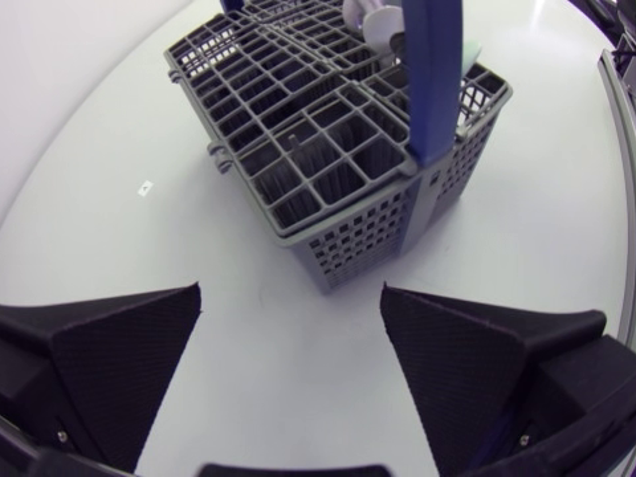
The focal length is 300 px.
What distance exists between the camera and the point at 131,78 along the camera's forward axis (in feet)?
1.332

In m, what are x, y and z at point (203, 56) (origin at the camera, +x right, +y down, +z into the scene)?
(-0.079, -0.128, 0.173)

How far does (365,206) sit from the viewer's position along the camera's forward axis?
0.408 feet

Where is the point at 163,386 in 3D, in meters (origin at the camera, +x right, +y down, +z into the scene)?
(-0.045, 0.045, 0.074)

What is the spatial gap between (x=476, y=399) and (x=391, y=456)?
169mm

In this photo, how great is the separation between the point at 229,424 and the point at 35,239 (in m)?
0.400

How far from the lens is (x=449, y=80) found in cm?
9.0

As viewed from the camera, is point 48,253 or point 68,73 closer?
point 48,253

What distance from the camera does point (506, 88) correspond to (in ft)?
0.438

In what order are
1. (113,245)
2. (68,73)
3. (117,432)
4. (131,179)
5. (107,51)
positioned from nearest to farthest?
(117,432) < (113,245) < (131,179) < (68,73) < (107,51)

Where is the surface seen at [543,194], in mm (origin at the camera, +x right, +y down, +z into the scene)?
(211, -36, 219)

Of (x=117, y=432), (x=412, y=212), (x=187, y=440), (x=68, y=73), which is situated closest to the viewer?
(x=117, y=432)

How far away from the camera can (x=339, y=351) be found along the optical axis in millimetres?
203

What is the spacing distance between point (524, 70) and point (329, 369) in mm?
410

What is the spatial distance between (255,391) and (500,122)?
0.334 metres

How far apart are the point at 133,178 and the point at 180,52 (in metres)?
0.185

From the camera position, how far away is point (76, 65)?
0.378 meters

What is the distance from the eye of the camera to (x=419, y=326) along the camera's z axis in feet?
0.262

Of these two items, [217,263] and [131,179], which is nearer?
[217,263]

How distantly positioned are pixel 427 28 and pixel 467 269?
0.600ft

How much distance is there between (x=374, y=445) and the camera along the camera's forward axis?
0.567ft

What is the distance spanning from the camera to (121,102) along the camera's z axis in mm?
380

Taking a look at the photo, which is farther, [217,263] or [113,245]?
[113,245]
